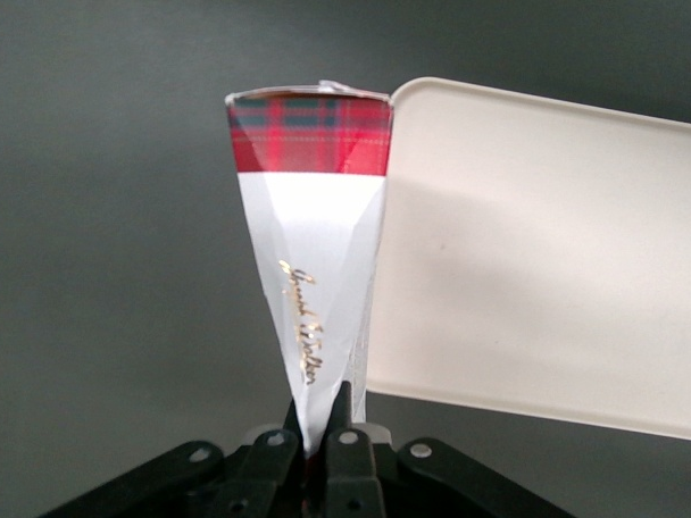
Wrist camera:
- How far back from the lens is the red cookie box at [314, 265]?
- I'd estimate 13.0 centimetres.
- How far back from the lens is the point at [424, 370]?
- I'd estimate 39.4 centimetres.
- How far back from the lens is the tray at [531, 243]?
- I'd estimate 37.0 centimetres.
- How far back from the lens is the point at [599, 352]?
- I'd estimate 38.8 centimetres.
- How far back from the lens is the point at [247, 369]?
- I'd estimate 40.1 centimetres.
